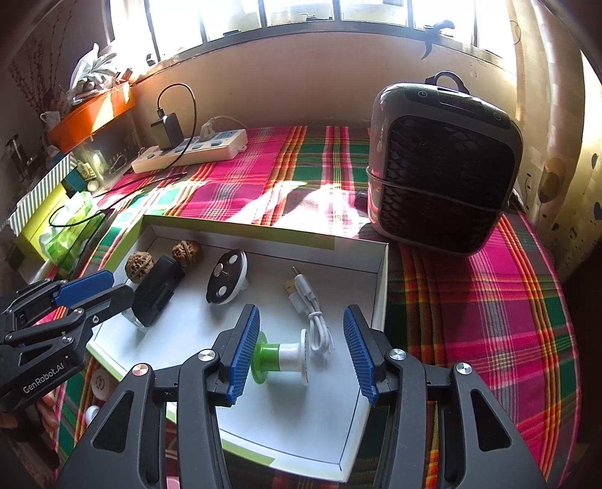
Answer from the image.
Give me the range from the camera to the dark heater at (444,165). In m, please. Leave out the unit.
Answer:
0.120
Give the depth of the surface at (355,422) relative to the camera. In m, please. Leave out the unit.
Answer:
0.106
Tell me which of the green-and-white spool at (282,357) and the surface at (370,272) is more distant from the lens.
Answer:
surface at (370,272)
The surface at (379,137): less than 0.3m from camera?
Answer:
Yep.
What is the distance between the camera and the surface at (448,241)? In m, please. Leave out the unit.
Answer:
0.157
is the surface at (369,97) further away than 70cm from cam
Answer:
Nope.
